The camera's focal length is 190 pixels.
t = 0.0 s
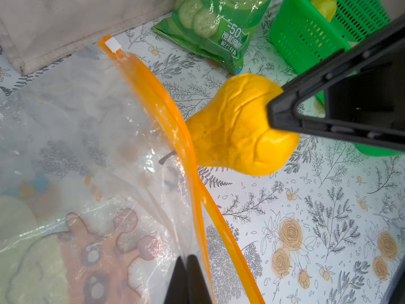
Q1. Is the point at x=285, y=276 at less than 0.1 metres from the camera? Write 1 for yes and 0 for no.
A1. 0

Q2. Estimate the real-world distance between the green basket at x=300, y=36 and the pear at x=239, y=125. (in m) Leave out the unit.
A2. 0.310

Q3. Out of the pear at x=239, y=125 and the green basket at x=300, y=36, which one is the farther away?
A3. green basket

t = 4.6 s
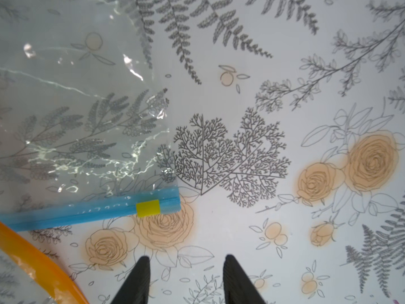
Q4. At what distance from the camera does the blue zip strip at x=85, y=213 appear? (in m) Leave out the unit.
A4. 0.110

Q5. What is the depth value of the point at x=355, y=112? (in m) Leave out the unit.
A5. 0.133

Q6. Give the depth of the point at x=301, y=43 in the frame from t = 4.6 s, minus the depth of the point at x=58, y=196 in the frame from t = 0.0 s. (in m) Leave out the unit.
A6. -0.083

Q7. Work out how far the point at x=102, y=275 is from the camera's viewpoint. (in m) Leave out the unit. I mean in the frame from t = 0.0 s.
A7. 0.194

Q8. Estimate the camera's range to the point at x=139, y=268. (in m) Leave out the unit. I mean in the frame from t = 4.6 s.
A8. 0.080

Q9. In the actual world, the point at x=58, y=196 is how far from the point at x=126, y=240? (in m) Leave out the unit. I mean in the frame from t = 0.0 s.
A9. 0.089

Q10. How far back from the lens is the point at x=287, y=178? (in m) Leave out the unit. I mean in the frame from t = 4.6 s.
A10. 0.134

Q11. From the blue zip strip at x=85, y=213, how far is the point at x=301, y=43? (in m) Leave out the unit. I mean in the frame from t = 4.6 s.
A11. 0.159

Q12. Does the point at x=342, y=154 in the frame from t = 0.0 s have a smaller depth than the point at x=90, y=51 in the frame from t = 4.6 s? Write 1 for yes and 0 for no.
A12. 0

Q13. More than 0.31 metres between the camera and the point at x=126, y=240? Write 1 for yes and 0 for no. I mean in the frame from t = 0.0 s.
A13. 0

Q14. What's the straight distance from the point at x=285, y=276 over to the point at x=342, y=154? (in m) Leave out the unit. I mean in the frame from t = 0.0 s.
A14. 0.232

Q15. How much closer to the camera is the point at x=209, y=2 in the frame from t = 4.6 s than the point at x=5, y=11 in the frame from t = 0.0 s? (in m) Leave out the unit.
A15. 0.080

